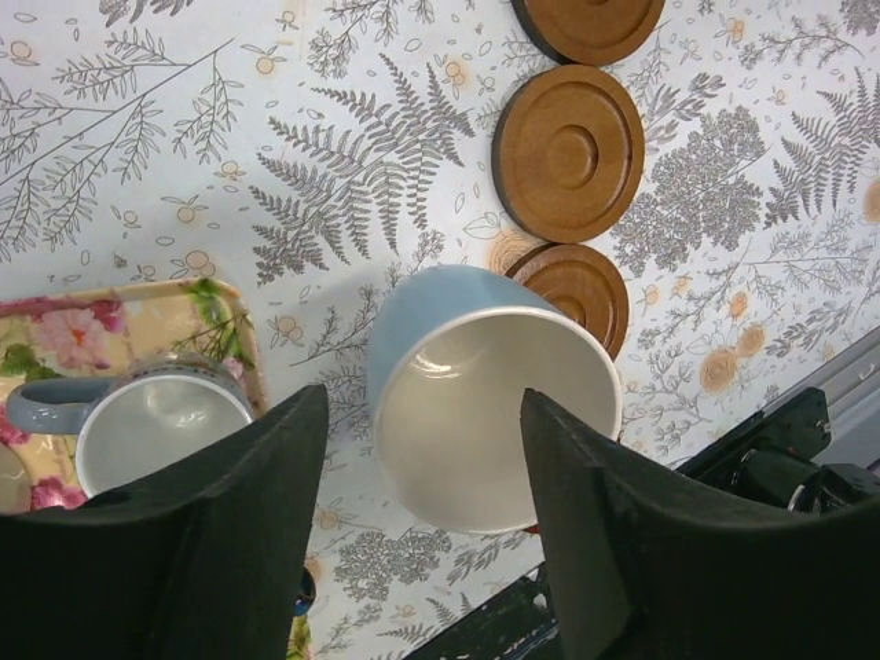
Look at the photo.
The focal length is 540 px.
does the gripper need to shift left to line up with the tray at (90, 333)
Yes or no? yes
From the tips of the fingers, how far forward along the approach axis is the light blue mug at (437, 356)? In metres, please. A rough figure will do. ~0.06 m
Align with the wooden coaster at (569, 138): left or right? right
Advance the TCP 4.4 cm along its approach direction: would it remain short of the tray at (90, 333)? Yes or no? yes
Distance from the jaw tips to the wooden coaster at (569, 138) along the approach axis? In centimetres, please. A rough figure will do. ~24 cm
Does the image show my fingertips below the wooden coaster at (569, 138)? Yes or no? yes
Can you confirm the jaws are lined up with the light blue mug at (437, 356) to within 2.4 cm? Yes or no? no
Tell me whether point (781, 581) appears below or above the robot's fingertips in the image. below
